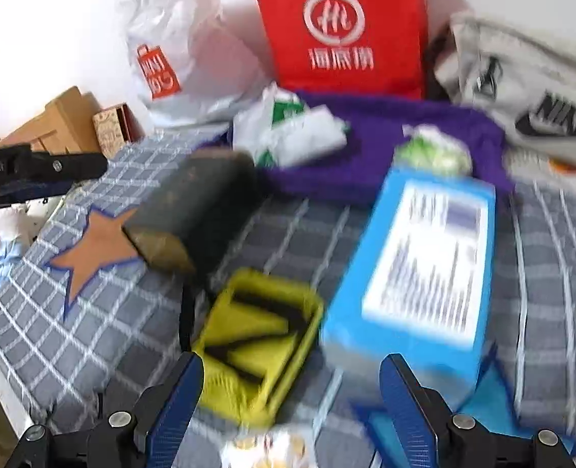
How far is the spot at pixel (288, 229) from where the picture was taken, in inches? 11.5
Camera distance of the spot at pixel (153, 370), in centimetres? 21.3
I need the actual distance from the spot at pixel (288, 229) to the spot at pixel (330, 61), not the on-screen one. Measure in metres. 0.283
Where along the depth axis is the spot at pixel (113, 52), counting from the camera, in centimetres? 65.1
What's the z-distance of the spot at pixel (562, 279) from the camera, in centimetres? 18.4
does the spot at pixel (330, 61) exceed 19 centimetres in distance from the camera yes
